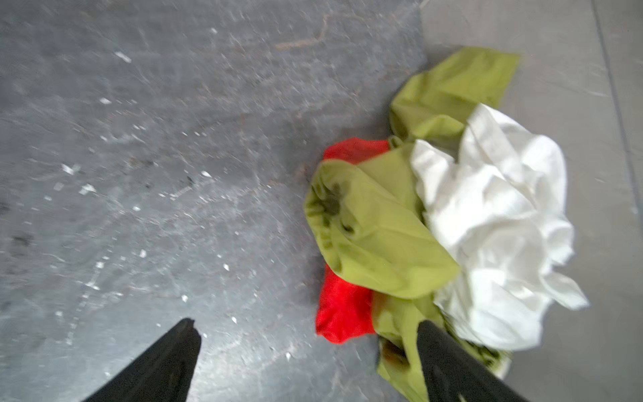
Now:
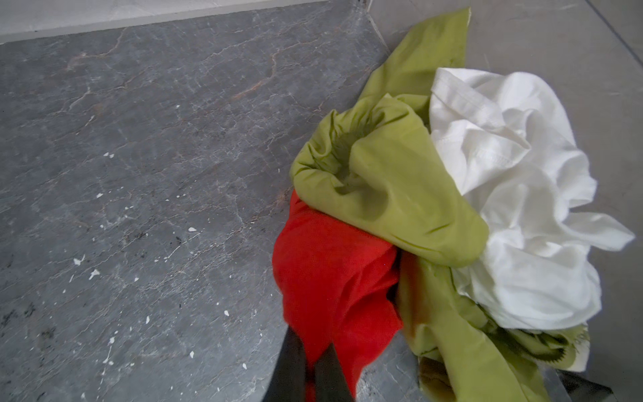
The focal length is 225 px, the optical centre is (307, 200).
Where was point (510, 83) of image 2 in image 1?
[535, 142]
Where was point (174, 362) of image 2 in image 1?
[165, 302]
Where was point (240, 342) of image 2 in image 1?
[234, 297]
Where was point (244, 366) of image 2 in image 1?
[234, 319]
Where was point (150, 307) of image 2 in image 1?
[148, 241]
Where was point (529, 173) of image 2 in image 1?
[529, 229]
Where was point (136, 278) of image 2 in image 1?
[136, 208]
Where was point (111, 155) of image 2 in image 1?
[126, 58]
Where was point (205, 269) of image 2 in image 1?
[212, 219]
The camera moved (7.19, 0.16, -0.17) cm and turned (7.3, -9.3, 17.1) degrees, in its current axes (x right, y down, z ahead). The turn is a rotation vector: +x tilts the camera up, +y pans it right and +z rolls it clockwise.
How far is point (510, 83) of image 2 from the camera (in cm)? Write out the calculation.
Same point in image 1: (535, 142)
Lens distortion: small, but non-square pixels can throw off triangulation
Depth ≈ 23.4 cm
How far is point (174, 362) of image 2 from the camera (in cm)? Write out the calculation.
Same point in image 1: (165, 302)
Lens distortion: small, but non-square pixels can throw off triangulation
Depth ≈ 24.5 cm
